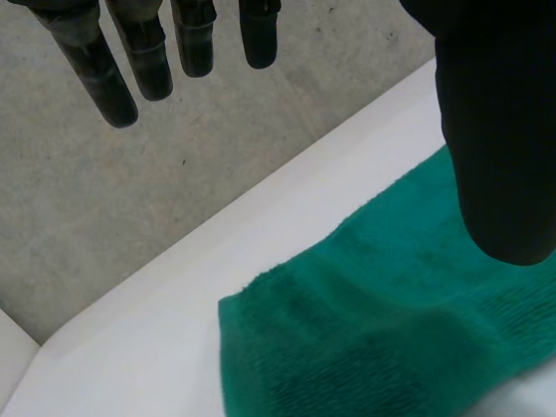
Tell me the distance from the viewpoint to the spot at pixel (175,386). Answer in m.
Answer:
0.288
How far back from the lens is the spot at pixel (348,53)? Answer in m.
Answer:
0.670
camera to the spot at pixel (47,188) distance pls
Answer in m.
Answer:
0.582
